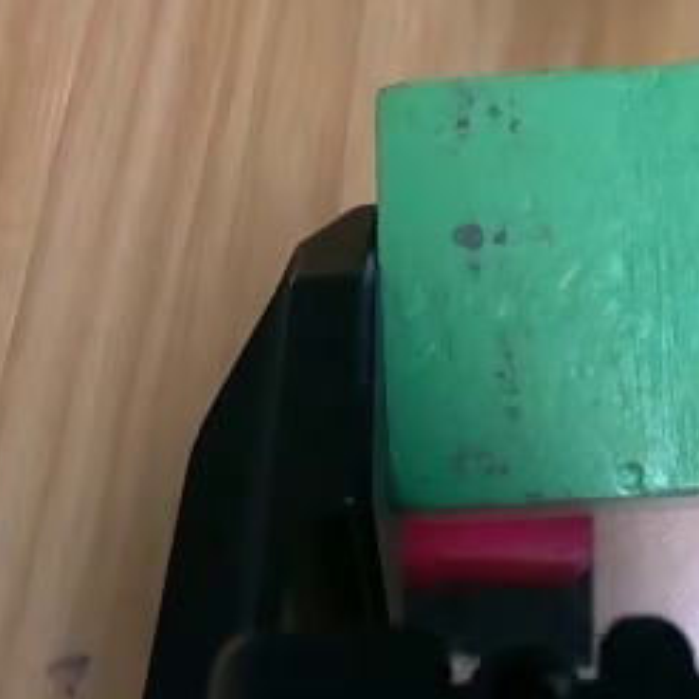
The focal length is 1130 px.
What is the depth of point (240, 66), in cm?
22.8
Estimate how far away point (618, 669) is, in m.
0.061
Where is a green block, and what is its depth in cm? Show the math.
Location: (606, 279)
Edge pixels: (585, 69), (613, 497)
Apparent size = sqrt((613 - 585)^2 + (497 - 69)^2) = 429 px
True size: about 3.9 cm
Depth = focal length * true size / apparent size = 1130 * 3.9 / 429 = 10.3 cm
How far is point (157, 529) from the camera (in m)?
0.190
